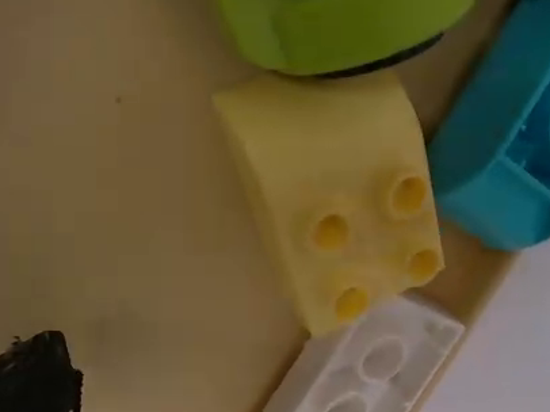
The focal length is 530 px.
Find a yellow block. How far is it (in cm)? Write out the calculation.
Location: (287, 161)
Endpoints: (265, 216), (426, 156)
Size in pixels = √((426 - 265)² + (216 - 156)²) = 172 px
Physical size ≈ 3.2 cm
Depth = focal length · physical size / size in pixels = 530 · 3.2 / 172 = 9.9 cm
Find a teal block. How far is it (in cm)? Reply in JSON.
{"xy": [503, 114], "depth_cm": 10.6}
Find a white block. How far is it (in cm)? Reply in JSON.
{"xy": [340, 386], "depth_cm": 12.2}
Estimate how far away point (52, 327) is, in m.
0.101
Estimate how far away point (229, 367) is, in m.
0.121
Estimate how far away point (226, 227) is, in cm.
11.0
